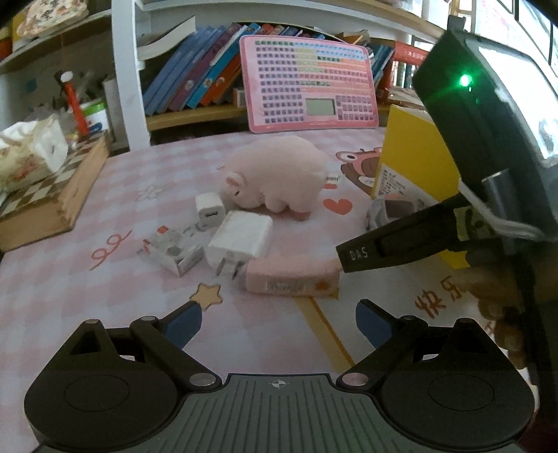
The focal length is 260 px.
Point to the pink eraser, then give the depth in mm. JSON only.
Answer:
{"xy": [291, 275], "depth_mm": 183}

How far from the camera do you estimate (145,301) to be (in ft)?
0.602

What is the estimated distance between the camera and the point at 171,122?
44.3 centimetres

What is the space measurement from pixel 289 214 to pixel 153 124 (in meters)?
0.362

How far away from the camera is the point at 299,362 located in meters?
0.155

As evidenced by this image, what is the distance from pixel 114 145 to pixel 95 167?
137mm

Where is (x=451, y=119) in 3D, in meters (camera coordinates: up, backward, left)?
(0.043, -0.070, -0.061)

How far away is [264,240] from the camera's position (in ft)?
0.691

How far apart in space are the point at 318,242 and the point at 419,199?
11.7cm

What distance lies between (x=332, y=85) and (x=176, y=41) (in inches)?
13.29

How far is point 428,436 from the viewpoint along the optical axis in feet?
0.115

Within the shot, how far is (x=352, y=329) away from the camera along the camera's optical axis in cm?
17.4

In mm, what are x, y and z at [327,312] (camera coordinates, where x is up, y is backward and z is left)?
(-53, -185, -35)

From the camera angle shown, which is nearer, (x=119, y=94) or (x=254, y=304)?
(x=254, y=304)

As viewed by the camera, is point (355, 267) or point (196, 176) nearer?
point (355, 267)

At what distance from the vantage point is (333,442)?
0.128 ft

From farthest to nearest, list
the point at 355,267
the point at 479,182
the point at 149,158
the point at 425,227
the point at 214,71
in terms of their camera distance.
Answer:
the point at 214,71 > the point at 149,158 > the point at 355,267 > the point at 425,227 > the point at 479,182

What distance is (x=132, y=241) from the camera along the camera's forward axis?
0.234 m
